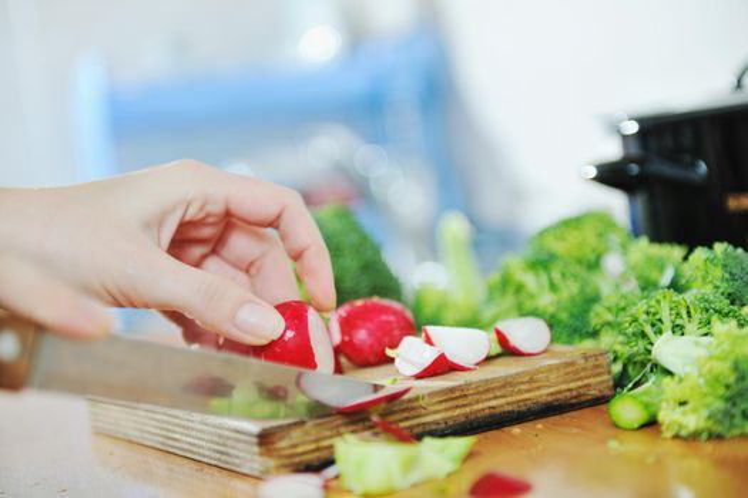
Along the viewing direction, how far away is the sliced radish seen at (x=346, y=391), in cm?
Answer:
Maybe 40.4 cm.
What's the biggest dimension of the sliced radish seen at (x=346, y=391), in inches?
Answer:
Somewhere around 1.3 in.
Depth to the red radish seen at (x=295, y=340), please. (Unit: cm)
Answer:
It's roughly 44.7 cm from the lens.
